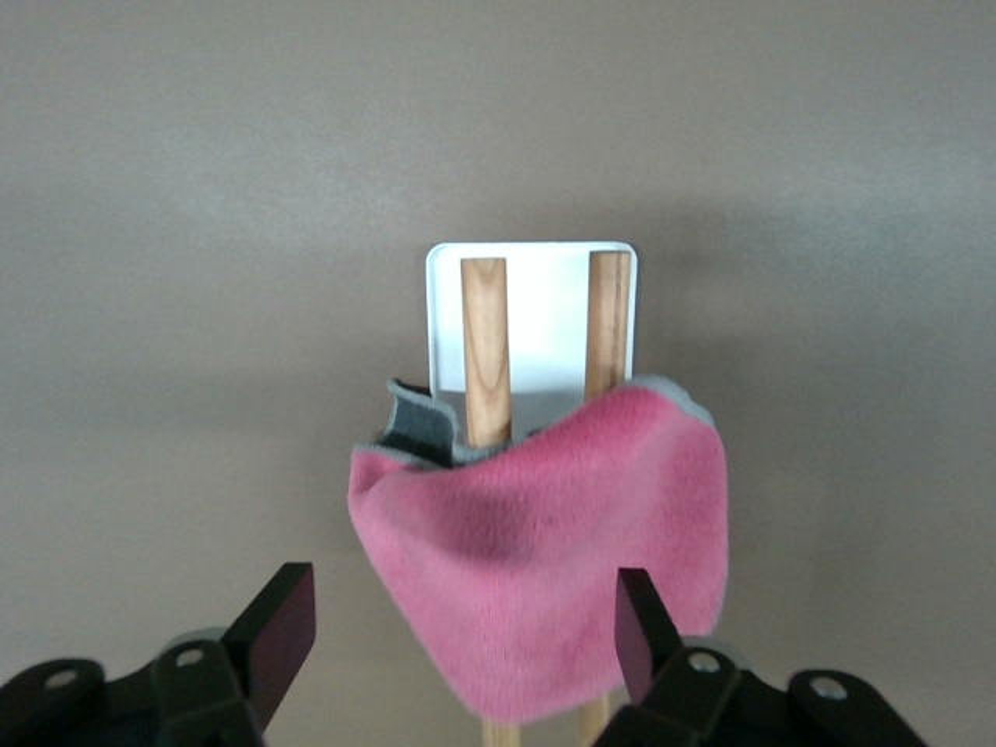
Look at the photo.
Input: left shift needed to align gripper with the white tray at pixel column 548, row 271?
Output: No.
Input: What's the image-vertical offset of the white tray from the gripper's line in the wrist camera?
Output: Up by 10.4 centimeters.
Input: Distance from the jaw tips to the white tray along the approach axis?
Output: 15.0 centimeters.
